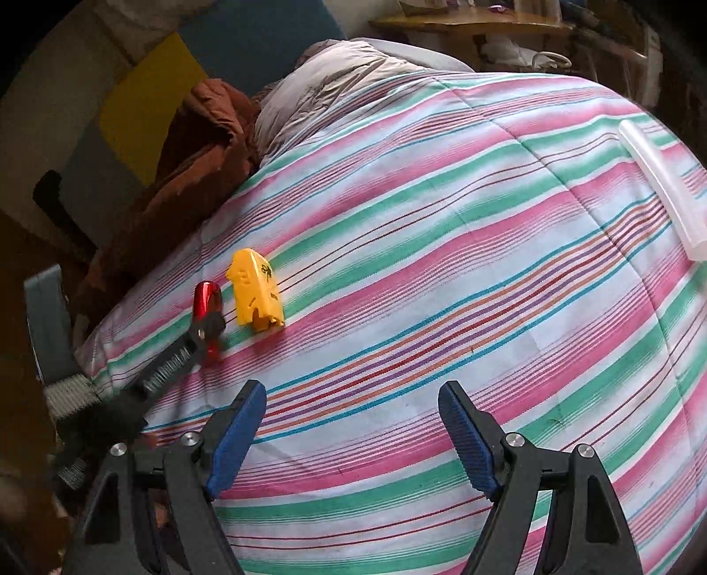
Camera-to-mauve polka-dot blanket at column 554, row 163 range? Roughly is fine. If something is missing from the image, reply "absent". absent
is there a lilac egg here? No.
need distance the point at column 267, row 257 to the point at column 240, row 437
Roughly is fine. Measured point to point, the point at column 267, row 257 and the point at column 240, row 437 are 0.16 m apart.
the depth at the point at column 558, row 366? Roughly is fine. From the lens, the point at column 558, row 366 is about 0.11 m away.
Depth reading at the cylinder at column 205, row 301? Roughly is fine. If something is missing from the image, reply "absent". The cylinder at column 205, row 301 has a depth from the camera of 0.20 m.
